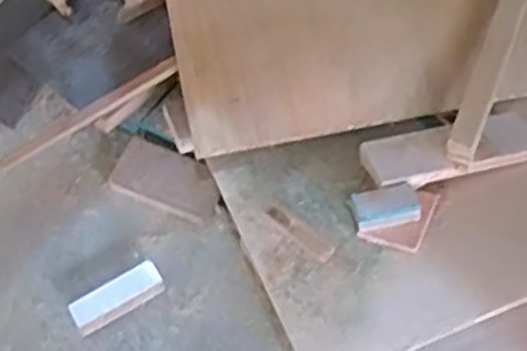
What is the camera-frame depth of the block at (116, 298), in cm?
65.1
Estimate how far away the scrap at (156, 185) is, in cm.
72.1
